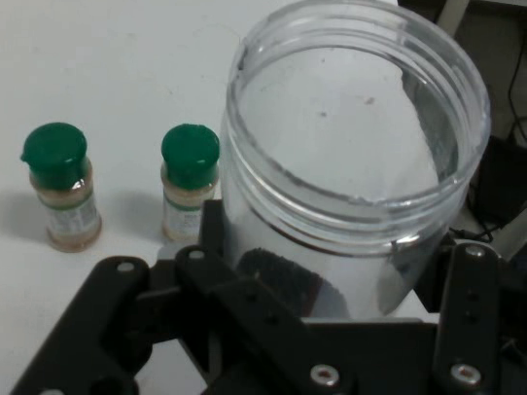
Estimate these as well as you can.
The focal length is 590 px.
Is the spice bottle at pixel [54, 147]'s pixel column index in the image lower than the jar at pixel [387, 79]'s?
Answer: yes
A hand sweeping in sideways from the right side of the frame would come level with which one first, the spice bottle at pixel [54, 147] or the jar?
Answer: the jar
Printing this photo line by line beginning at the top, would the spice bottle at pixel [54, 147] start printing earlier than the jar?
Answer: no
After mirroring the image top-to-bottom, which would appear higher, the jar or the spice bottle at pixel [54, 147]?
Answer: the spice bottle
